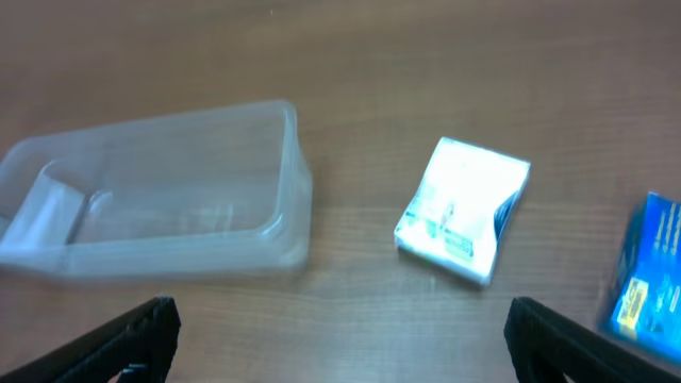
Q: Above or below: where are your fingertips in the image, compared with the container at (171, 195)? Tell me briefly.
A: In the image, the fingertips are below the container at (171, 195).
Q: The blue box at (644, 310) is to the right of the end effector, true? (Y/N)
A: Y.
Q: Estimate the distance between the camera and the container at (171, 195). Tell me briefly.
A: Estimated at 41.7cm.
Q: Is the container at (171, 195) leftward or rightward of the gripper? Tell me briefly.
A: I'm going with left.
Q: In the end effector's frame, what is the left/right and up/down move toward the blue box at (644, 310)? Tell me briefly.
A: Move the gripper 20.8cm right and 10.0cm down.
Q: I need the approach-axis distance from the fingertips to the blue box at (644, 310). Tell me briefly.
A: Looks like 10.8cm.
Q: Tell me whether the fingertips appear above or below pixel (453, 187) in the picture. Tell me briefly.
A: In the picture, the fingertips are below pixel (453, 187).
